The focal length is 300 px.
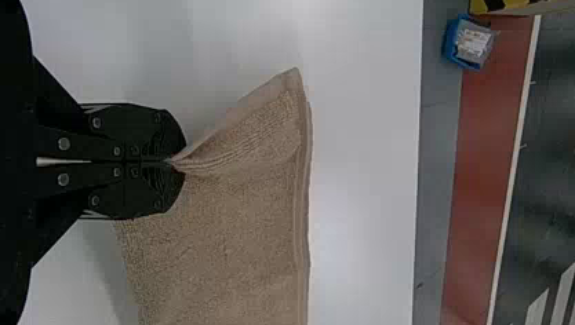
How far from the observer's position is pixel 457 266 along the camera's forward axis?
2.31 metres

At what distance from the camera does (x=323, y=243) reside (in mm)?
342

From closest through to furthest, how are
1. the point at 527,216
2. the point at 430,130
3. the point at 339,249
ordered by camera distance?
1. the point at 339,249
2. the point at 430,130
3. the point at 527,216

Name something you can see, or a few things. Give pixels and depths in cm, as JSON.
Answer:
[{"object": "towel", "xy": [235, 230], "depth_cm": 25.4}]

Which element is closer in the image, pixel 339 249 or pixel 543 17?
pixel 339 249

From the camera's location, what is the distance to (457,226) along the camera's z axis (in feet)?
7.12

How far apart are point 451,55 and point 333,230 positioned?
1.67 meters

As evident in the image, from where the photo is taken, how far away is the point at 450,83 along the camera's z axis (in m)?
1.77

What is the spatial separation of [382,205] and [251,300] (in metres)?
0.20

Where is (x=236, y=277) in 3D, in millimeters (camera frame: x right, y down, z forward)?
(-45, 102, 264)

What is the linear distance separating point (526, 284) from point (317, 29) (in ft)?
13.57

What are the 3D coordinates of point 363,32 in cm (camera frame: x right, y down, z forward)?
(7.8, -13.4, 30.5)

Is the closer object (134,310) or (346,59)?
(134,310)

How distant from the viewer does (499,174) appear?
7.751ft

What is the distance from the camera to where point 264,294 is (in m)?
0.29

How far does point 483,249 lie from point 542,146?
112.1 cm

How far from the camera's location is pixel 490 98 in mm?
2049

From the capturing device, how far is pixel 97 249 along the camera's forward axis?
221mm
